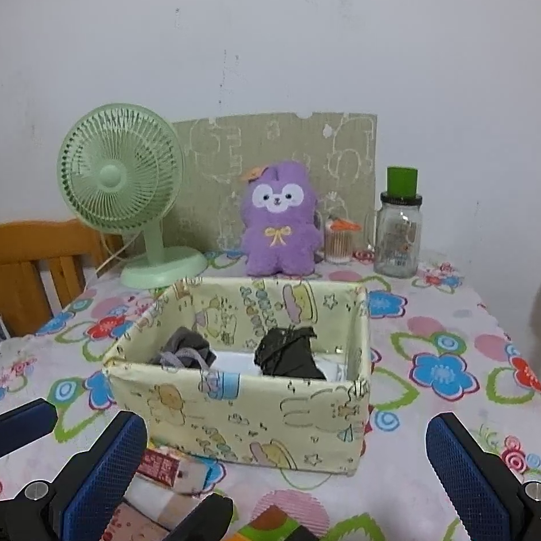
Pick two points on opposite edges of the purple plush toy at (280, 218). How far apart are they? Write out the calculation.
Actual span ≈ 12.6 cm
Endpoints: (242, 218), (313, 218)
Span in the image = 313 - 242 = 71 px
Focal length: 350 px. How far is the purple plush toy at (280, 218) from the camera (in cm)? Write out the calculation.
Distance = focal length × actual span / span in the image = 350 × 12.6 / 71 = 62.1 cm
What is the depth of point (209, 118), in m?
0.61
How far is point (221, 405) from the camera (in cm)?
23.3
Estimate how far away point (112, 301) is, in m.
0.55
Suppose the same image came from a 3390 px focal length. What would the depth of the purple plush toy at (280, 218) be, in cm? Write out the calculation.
Distance = focal length × actual span / span in the image = 3390 × 12.6 / 71 = 601.6 cm
